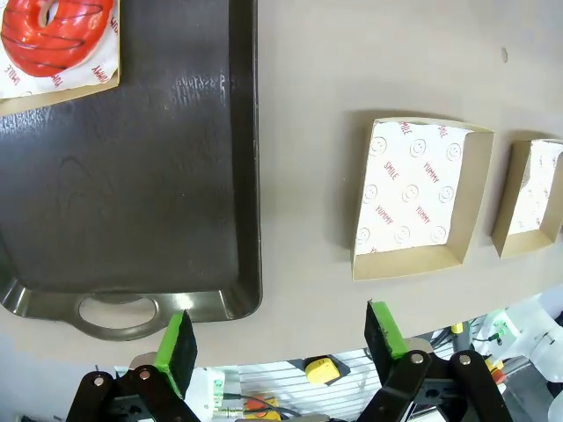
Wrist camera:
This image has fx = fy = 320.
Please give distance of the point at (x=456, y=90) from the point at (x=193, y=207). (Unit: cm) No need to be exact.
26 centimeters

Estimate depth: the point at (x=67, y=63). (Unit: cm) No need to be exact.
16 centimeters

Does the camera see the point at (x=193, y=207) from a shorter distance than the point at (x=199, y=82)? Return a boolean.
false

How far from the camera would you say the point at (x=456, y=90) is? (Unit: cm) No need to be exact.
25 centimeters

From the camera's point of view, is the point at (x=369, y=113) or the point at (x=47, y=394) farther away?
the point at (x=47, y=394)

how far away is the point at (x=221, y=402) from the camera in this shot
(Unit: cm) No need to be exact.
52 centimeters

